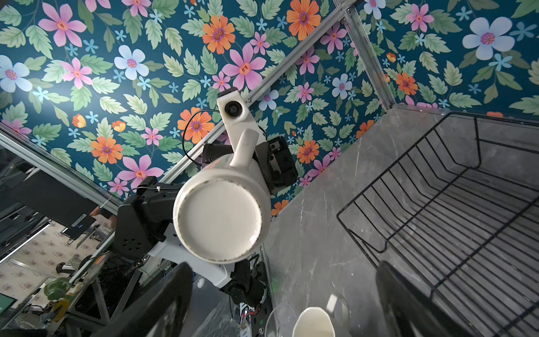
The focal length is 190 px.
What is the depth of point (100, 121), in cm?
62.8
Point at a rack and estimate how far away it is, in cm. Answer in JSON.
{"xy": [450, 208], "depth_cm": 39.0}
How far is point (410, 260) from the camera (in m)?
0.39
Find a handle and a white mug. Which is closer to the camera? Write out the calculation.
Handle: at (240, 162), depth ≈ 16.6 cm
White mug: at (315, 324), depth ≈ 33.9 cm
Compare the depths: 16.6 < 33.9
Closer to the camera: handle
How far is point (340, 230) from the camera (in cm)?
53.8
